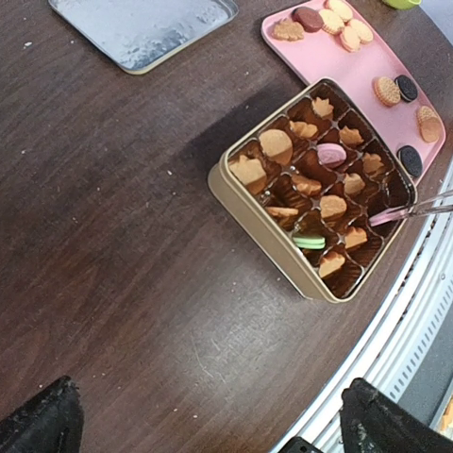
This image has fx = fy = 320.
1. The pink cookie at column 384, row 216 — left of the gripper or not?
no
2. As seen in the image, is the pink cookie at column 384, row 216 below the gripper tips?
no
